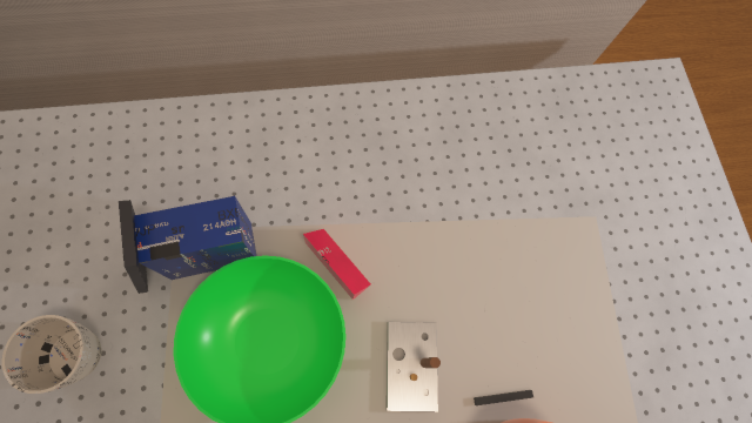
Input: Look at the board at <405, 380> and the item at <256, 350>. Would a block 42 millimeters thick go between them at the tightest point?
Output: Yes
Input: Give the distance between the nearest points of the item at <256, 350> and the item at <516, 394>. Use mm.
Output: 161 millimeters
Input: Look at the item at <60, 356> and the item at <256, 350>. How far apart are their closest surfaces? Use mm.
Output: 83 millimeters
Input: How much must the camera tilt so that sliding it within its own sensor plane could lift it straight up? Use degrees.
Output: 71 degrees
